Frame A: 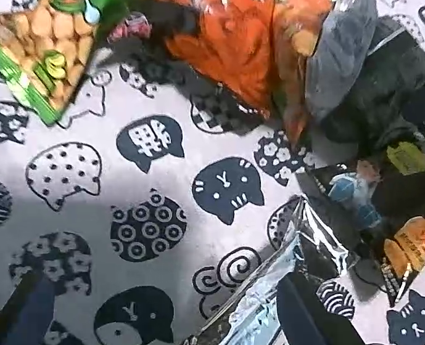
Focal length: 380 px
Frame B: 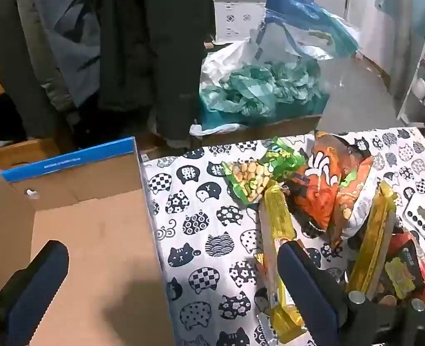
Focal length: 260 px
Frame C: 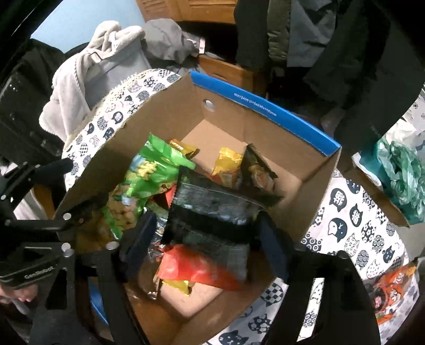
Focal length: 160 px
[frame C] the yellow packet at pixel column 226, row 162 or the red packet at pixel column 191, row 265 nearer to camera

The red packet.

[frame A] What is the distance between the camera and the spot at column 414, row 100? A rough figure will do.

19 cm.

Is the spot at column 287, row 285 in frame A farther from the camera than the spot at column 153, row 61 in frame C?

No.

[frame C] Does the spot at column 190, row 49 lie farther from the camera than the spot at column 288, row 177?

Yes.

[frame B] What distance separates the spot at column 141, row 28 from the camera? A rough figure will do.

52 cm.

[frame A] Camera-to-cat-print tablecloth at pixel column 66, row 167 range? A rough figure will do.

19 cm.

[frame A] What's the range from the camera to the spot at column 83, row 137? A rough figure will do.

20 cm.

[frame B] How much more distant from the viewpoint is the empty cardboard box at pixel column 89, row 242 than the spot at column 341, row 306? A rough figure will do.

28 cm.

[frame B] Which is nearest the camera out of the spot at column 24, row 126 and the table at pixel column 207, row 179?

The table at pixel column 207, row 179.

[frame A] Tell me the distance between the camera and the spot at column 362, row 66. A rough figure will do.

21 cm.

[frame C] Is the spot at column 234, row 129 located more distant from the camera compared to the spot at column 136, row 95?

No.

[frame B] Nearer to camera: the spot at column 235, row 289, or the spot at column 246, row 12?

The spot at column 235, row 289.

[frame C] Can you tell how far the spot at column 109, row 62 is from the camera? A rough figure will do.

31 cm.

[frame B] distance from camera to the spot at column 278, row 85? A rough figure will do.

54 cm.

